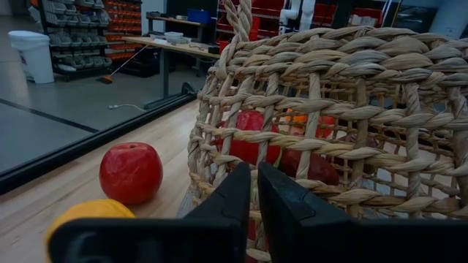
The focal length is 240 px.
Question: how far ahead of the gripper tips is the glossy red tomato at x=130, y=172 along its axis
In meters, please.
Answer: 0.165 meters

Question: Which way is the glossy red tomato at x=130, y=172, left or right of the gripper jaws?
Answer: left

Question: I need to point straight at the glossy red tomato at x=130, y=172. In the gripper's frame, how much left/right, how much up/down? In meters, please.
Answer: left 0.143 meters and down 0.091 meters

